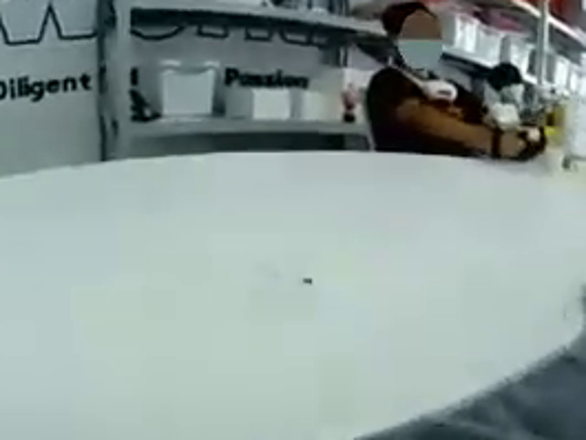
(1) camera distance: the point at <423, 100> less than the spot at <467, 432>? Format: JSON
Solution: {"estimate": false}
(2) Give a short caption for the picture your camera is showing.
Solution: Nearly bare white table in a workroom
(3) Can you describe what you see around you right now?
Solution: A broad, pale surface with a curved edge fills most of my view, bare except for a tiny dark speck. Behind it, a person in dark clothing with an orange-brown sleeve is at the upper right. Shelves holding white bins stand along the back, with large lettering on the wall.
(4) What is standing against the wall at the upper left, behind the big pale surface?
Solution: It's a shelving unit holding white bins.
